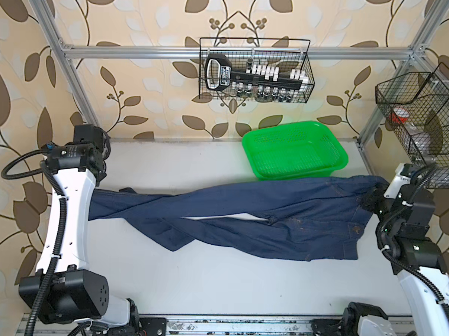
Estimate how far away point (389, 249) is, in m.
0.533
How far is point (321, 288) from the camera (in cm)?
87.2
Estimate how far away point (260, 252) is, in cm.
88.6
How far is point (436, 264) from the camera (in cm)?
49.2
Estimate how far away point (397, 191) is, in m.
0.558
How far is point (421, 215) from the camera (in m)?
0.526
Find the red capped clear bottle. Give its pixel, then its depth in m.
(419, 140), 0.815 m
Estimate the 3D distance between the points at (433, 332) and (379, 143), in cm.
89.8
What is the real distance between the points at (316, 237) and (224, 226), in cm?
29.4
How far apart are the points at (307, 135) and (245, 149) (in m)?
0.313
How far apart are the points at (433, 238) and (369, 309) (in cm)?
39.4
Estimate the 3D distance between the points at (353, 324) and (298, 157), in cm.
65.4
